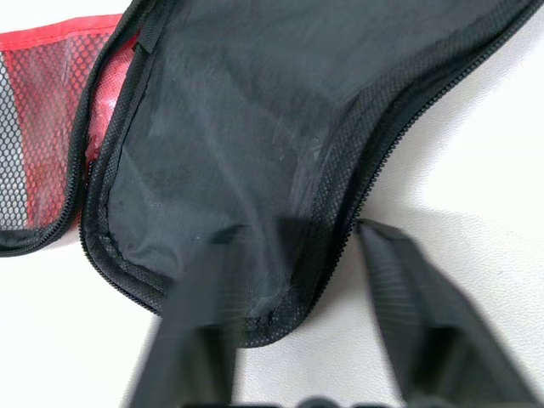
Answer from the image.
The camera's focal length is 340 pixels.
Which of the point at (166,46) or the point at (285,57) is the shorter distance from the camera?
the point at (285,57)

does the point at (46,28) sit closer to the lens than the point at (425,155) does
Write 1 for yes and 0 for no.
0

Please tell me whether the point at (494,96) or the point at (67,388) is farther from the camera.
the point at (67,388)

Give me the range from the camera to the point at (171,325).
2.5 in

